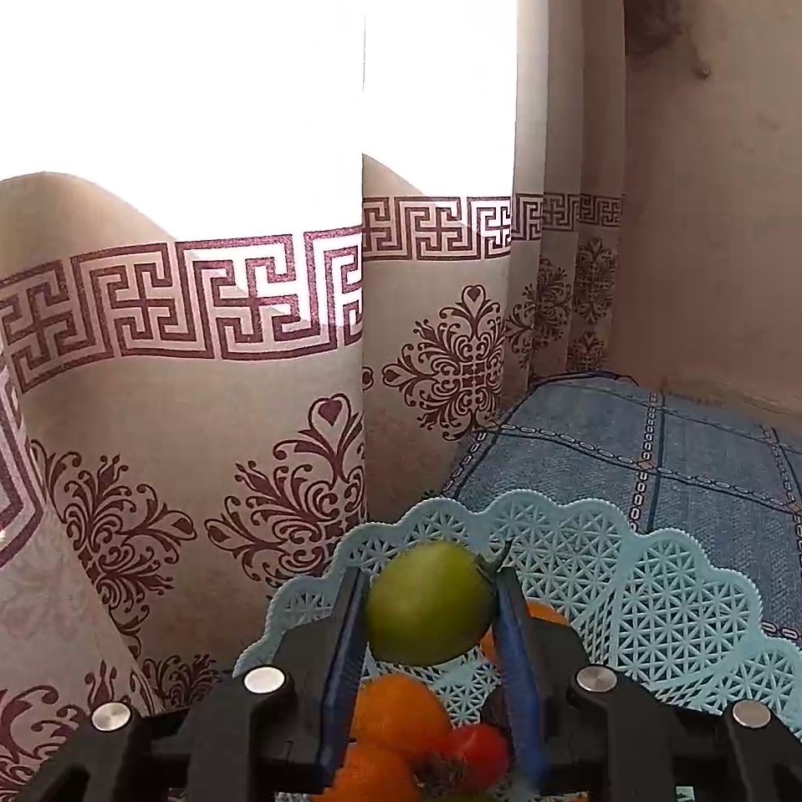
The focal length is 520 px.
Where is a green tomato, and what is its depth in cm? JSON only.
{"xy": [431, 615], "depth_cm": 10.6}
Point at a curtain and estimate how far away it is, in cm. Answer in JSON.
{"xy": [140, 410], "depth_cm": 21.1}
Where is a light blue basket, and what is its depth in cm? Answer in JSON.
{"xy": [684, 577], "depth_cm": 21.5}
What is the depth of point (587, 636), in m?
0.231
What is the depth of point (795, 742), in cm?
5.6
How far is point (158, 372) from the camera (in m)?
0.201
